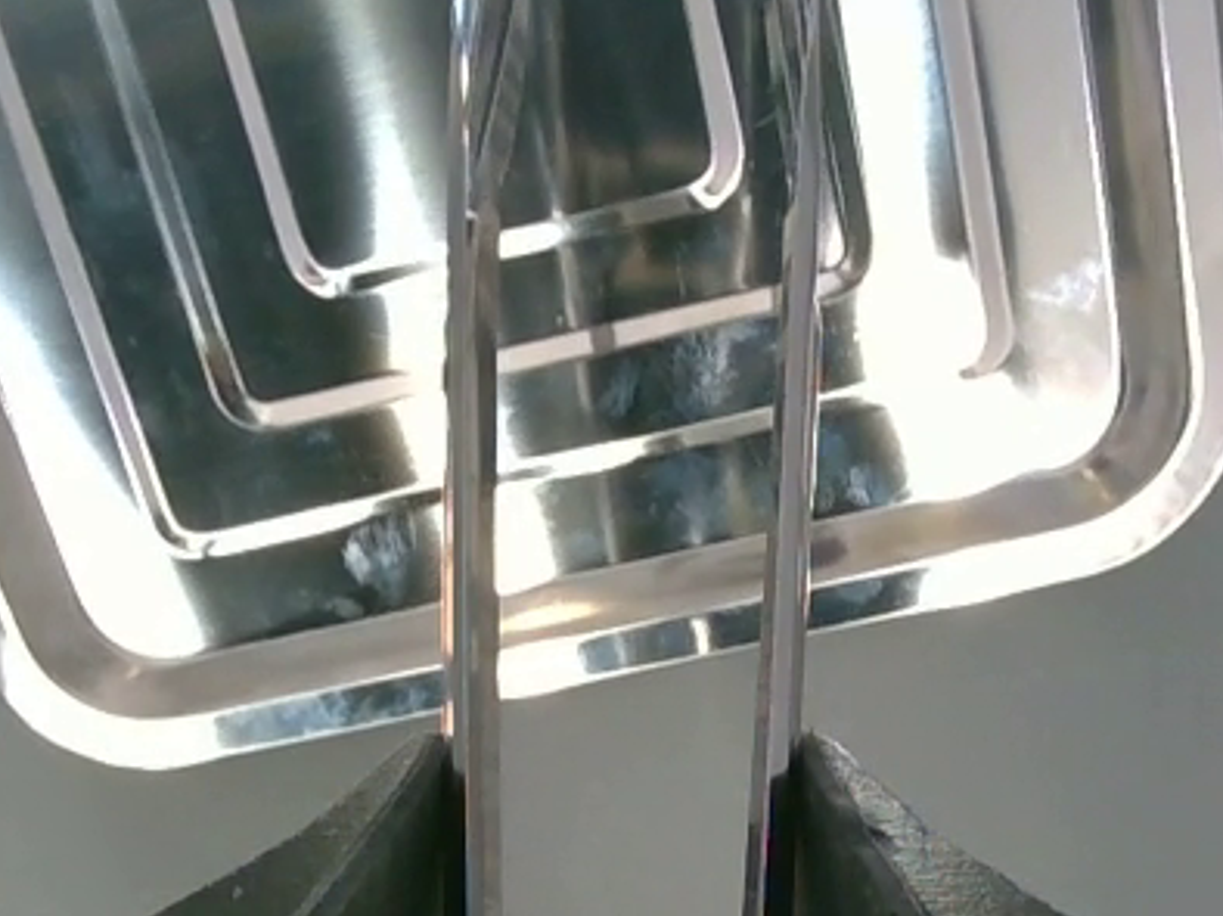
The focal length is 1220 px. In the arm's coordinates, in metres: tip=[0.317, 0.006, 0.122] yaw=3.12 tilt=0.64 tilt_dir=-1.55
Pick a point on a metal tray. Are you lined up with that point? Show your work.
Metal tray: at (97, 97)
Spot straight below the gripper: (644, 568)
Error right in the picture ≈ -0.103 m
Error up in the picture ≈ 0.091 m
Picture right, in the arm's axes = (cos(yaw), sin(yaw)) = (cos(3.12), sin(3.12)) = (-1.000, 0.022)
Picture up, in the arm's axes = (-sin(yaw), cos(yaw)) = (-0.022, -1.000)
Move = error right × picture right + error up × picture up = -0.103 × (-1.000, 0.022) + 0.091 × (-0.022, -1.000) = (0.101, -0.093) m
Target = tip + move = (0.317, 0.006) + (0.101, -0.093) = (0.418, -0.087) m
Length of the move = √(0.101² + (-0.093)²) = 0.137 m
Lined up (within 0.02 m)? 0.137 ≥ 0.02, so no
